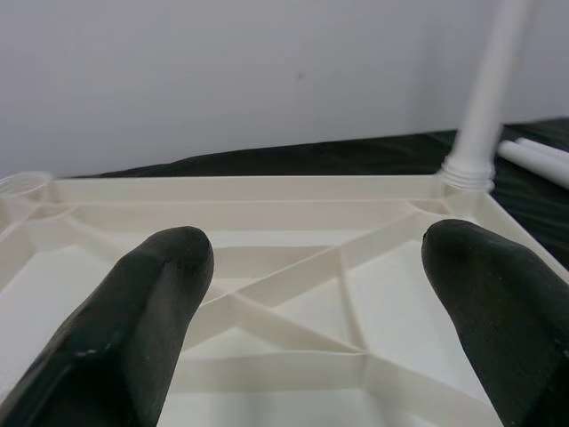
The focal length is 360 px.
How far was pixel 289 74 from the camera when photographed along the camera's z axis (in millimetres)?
469

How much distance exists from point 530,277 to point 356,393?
134mm

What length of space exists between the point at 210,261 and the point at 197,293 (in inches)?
0.46

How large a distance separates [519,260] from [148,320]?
0.07 m

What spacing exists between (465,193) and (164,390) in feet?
0.97

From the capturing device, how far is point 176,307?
0.08m

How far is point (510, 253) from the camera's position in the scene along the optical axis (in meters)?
0.07

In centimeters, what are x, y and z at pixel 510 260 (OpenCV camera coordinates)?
(4.5, 1.0, 7.1)

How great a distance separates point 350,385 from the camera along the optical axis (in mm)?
175

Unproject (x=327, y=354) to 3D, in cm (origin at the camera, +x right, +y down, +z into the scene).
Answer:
(2.0, 7.0, 17.3)

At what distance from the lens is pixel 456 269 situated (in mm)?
86

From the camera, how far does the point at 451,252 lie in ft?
0.29

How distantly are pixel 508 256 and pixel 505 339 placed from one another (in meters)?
0.02

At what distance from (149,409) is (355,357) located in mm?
126

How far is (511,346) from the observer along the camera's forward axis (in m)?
0.07

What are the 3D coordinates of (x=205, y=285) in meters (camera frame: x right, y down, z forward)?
(-0.022, 0.020, 0.097)

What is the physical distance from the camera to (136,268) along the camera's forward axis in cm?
6.9

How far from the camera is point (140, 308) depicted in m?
0.06
